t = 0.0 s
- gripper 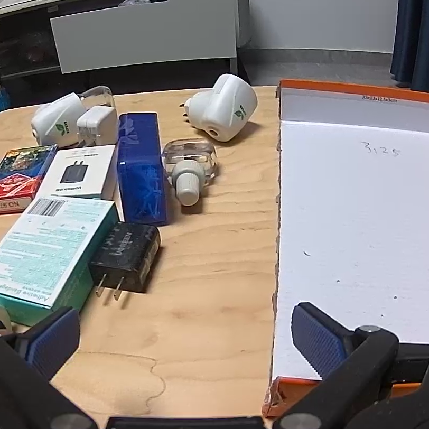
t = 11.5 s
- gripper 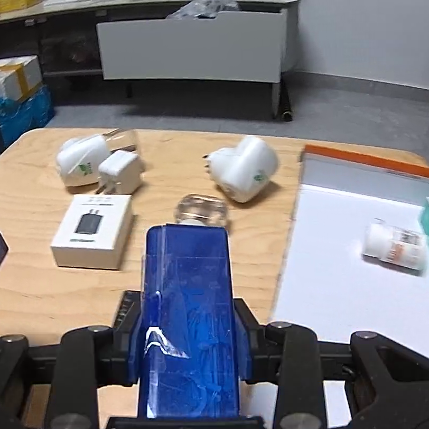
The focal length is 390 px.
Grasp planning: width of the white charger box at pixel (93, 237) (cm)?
Roughly 6.2 cm
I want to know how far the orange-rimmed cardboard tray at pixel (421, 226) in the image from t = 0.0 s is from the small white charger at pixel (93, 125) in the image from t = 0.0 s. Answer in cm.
Roughly 29.1 cm
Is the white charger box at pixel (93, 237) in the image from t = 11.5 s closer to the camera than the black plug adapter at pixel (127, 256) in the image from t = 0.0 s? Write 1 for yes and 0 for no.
0
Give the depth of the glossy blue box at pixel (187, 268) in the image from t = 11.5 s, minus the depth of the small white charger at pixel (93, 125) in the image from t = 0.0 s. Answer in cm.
-22.5 cm
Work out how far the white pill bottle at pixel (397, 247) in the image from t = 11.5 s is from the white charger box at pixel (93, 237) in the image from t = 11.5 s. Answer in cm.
Roughly 24.4 cm
